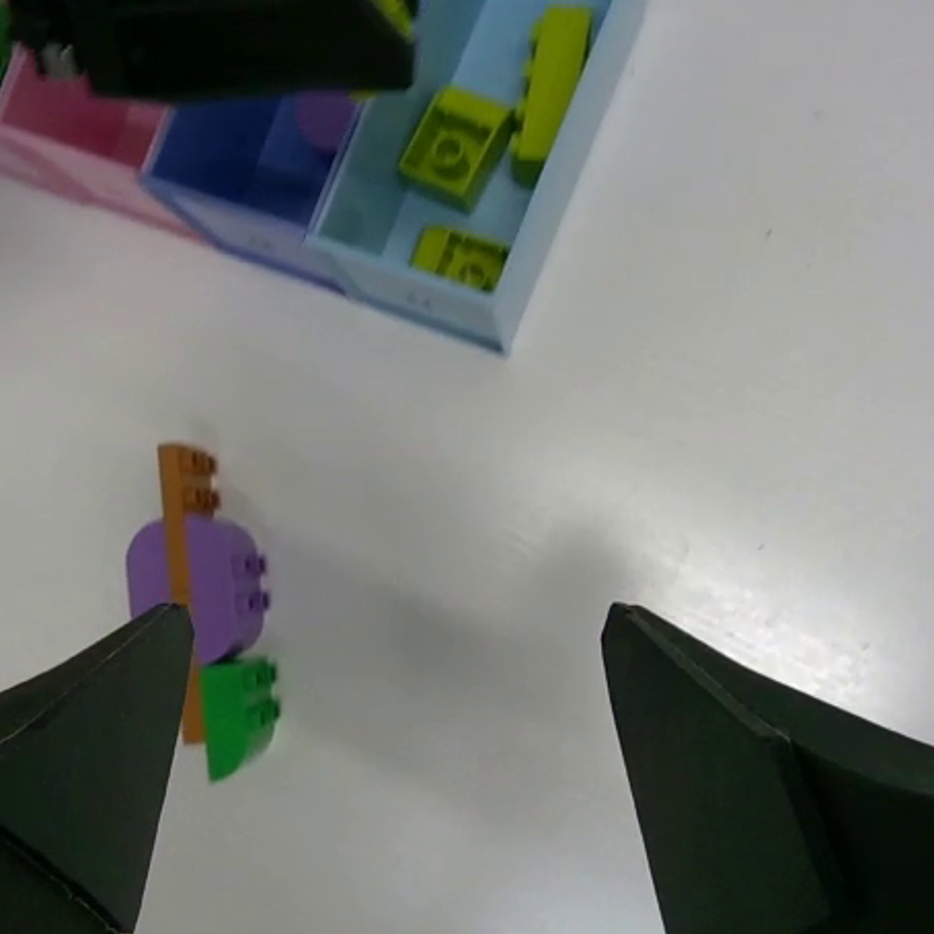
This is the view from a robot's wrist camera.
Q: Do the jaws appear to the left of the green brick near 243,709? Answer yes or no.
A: no
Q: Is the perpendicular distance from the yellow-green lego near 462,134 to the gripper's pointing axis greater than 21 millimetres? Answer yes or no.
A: yes
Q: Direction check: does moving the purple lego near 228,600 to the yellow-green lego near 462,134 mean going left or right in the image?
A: right
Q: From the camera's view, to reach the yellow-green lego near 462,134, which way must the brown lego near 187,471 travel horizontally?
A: right
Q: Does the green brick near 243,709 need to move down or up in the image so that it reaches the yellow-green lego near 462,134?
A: up
